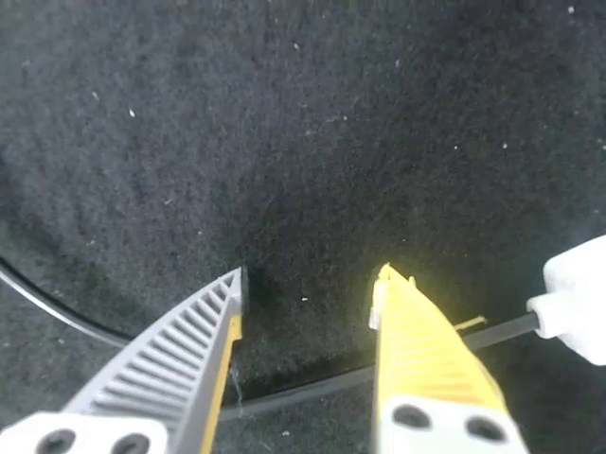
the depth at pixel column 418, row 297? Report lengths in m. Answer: 0.106 m or so.
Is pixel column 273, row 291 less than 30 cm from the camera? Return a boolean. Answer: True
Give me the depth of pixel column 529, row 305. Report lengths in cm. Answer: Close to 12.2 cm.
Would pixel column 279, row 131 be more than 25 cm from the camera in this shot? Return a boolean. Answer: False
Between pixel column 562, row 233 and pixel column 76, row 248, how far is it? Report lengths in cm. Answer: Close to 13.4 cm.
